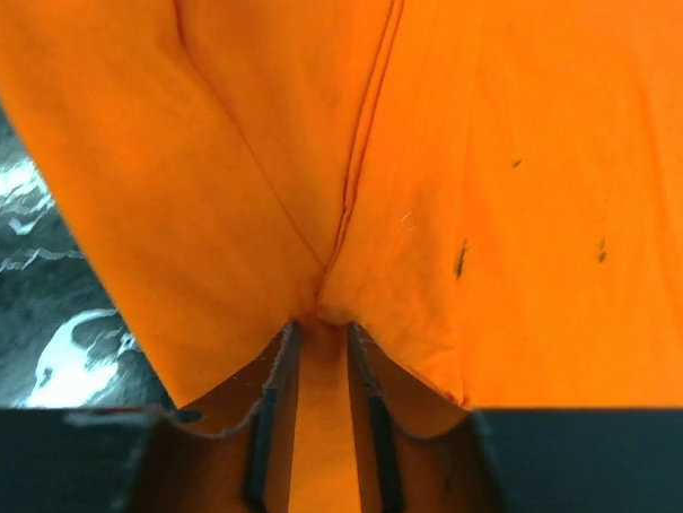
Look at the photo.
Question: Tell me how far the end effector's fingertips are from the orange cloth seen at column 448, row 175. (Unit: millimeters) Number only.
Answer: 71

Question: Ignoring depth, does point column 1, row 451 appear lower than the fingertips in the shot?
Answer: yes

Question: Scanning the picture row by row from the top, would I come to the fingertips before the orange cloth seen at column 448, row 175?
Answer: no

